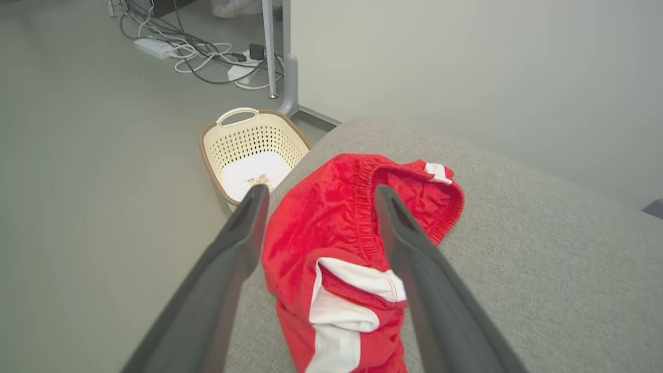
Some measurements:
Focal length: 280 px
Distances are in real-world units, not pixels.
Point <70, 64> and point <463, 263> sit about 1.898 m from each other.
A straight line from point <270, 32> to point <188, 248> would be 0.745 m long.
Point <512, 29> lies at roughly 0.503 m from the camera.
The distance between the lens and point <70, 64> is 1.308 m.
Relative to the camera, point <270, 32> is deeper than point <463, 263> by 0.652 m.
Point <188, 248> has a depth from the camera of 0.761 m.
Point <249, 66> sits 1.260 m from the camera.
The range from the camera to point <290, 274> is 0.232 m.
